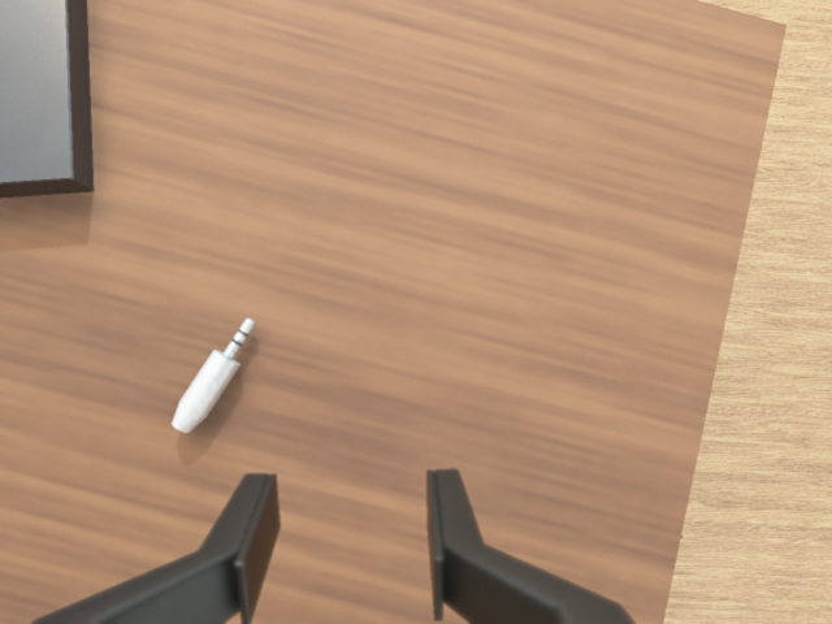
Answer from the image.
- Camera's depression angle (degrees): 84 deg
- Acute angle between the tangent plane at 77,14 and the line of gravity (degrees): 0 deg
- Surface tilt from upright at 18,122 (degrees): 90 deg
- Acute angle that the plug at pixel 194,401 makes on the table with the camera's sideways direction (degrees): 58 deg
